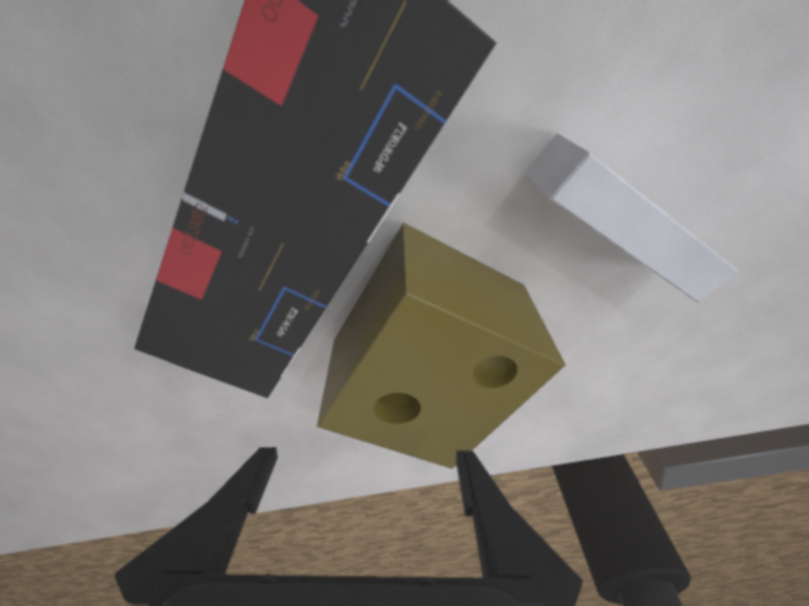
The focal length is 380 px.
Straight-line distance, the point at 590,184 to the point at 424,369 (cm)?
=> 8.8
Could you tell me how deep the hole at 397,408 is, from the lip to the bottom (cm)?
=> 0.9
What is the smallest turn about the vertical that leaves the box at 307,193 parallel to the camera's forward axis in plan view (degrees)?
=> 34
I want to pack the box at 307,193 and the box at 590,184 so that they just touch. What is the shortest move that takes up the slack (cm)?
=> 4.9
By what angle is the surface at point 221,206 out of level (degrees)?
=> 0
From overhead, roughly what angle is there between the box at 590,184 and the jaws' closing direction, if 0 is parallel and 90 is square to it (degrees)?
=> 30
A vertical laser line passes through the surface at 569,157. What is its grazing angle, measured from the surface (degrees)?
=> 0
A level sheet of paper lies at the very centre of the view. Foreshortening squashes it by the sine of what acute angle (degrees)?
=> 55
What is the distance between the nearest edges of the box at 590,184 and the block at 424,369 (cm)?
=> 4.2
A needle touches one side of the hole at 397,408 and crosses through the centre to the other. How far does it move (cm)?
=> 2.0
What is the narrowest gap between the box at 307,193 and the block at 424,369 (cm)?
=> 1.8
